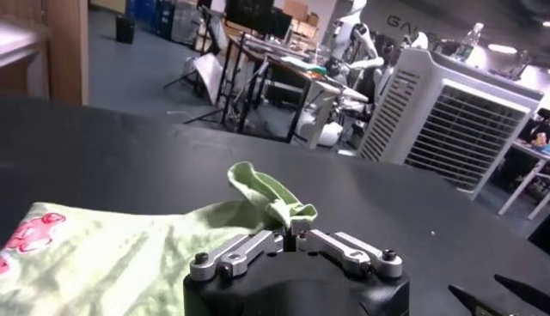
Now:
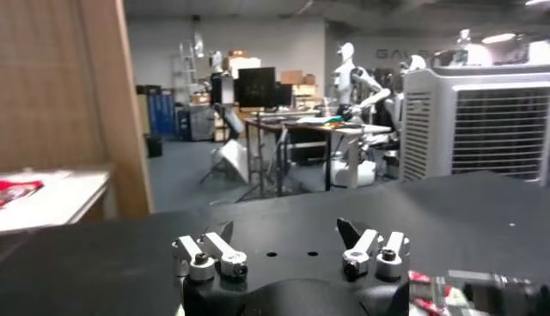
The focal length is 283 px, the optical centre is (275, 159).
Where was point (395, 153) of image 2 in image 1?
[364, 125]
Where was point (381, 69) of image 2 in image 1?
[387, 37]
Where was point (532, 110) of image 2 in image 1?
[499, 129]
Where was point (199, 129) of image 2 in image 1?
[181, 29]
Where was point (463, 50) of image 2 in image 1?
[469, 45]
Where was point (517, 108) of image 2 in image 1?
[487, 122]
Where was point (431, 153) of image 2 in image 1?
[395, 137]
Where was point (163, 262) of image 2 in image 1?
[45, 162]
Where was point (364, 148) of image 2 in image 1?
[337, 109]
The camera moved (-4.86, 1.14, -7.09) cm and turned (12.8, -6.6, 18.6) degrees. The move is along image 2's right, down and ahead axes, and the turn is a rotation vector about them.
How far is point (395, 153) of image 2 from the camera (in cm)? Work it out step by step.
In image 1: (364, 125)
Lens distortion: small
With the camera's turn undone = (364, 125) rotated by (-12.8, 6.6, -18.6) degrees = (393, 155)
Shift in x = 393 - 395 = -2 px, too small to triangulate
Estimated depth ≈ 329.6 cm
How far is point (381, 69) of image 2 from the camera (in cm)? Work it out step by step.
In image 1: (387, 37)
Lens distortion: small
With the camera's turn undone = (387, 37) rotated by (-12.8, 6.6, -18.6) degrees = (381, 69)
Shift in x = 381 - 381 = 0 px, too small to triangulate
Estimated depth ≈ 686.8 cm
